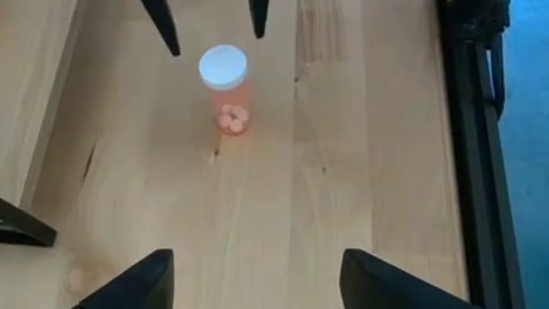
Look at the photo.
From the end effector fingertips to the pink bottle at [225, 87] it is 16 cm.
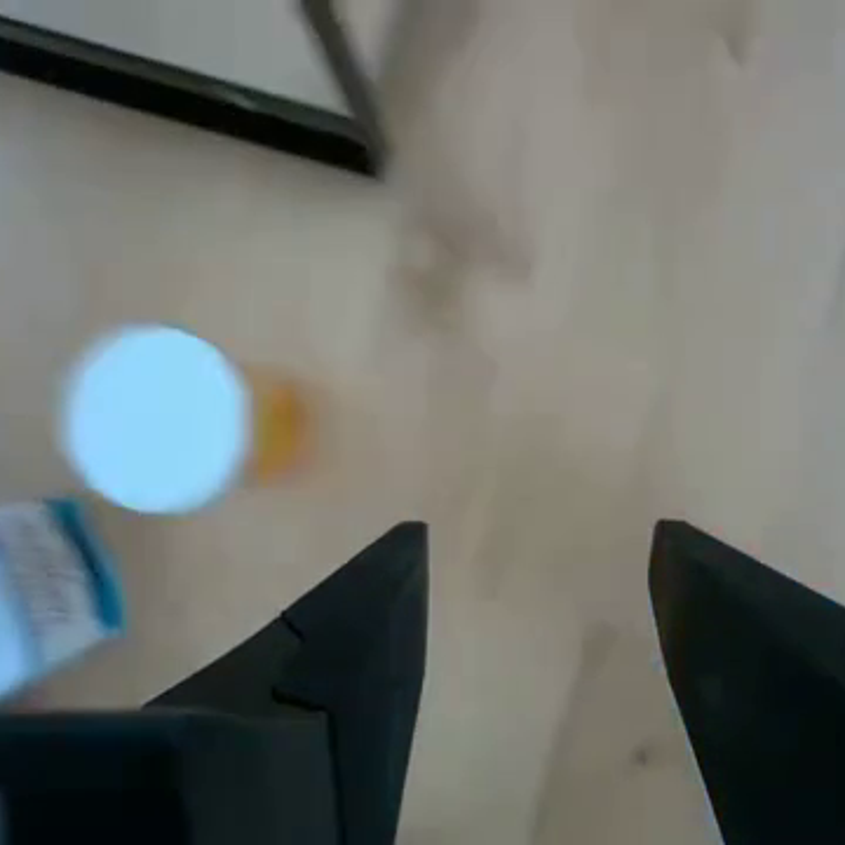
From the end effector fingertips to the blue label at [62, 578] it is 17 cm.
